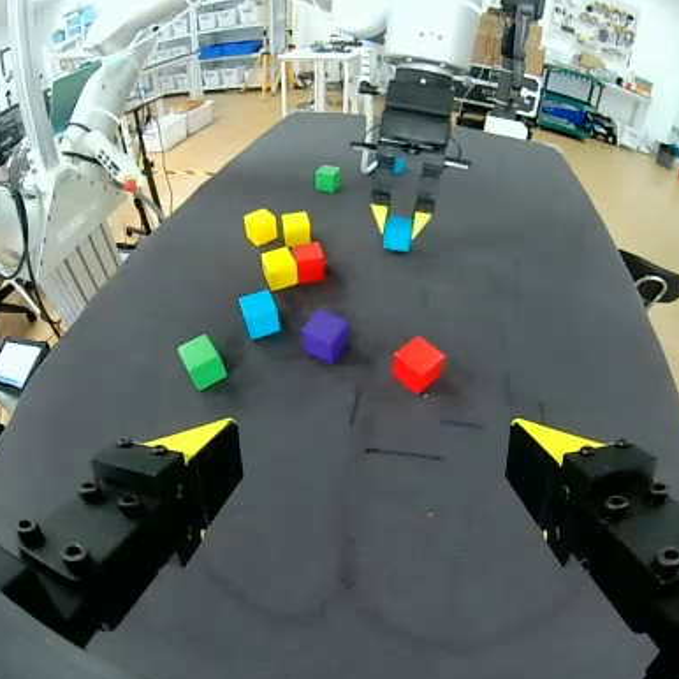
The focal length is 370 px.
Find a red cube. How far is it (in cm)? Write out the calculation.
Location: (416, 363)
Opposite edges: (400, 346), (436, 383)
Span in the image = sqrt((436 - 400)^2 + (383 - 346)^2) = 52 px
Physical span: about 4.2 cm
Distance = focal length * physical span / span in the image = 370 * 4.2 / 52 = 29.9 cm
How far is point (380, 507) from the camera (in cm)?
22.6
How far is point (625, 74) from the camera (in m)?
3.235
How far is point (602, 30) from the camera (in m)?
2.996
